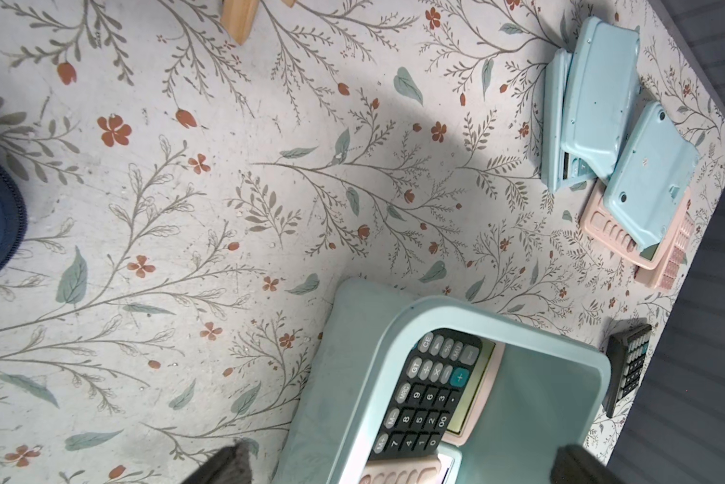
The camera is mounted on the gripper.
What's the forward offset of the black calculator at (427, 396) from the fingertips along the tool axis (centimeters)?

14 centimeters

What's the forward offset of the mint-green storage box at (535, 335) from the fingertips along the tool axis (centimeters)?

10 centimeters

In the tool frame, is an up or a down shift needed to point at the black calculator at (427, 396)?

down

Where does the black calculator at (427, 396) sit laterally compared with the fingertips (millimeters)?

right 27 millimeters

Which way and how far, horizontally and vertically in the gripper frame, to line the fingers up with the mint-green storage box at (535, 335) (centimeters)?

right 9 centimeters, down 3 centimeters

